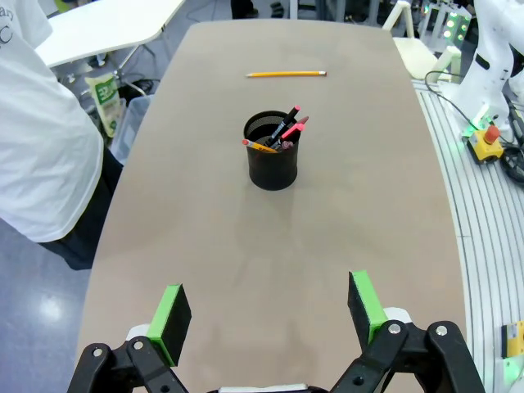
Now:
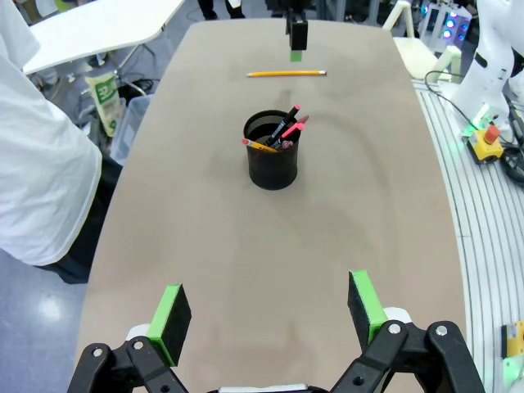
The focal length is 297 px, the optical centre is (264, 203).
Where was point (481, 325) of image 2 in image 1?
[481, 325]
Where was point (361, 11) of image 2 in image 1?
[361, 11]
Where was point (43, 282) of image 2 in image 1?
[44, 282]
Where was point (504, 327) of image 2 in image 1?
[504, 327]
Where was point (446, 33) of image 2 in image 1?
[446, 33]
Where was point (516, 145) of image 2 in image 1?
[516, 145]
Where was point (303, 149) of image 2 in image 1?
[303, 149]
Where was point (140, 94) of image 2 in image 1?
[140, 94]
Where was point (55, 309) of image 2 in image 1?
[55, 309]
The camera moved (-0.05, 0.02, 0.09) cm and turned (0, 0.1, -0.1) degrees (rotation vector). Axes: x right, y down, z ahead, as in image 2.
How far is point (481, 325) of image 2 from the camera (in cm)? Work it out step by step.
In image 1: (481, 325)
Lens distortion: too large to triangulate
Estimated depth: about 46.9 cm
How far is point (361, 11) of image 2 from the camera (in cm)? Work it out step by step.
In image 1: (361, 11)
Lens distortion: too large to triangulate
Estimated depth: about 199.5 cm
